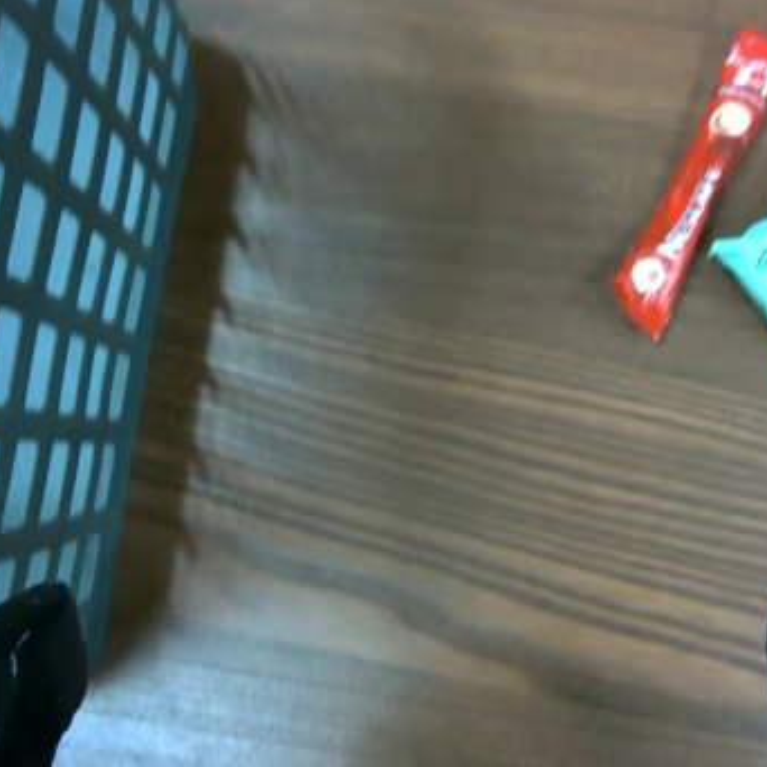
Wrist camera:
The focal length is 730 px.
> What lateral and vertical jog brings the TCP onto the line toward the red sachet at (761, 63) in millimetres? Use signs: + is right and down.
(152, -49)
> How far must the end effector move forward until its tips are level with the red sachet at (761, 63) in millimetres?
295
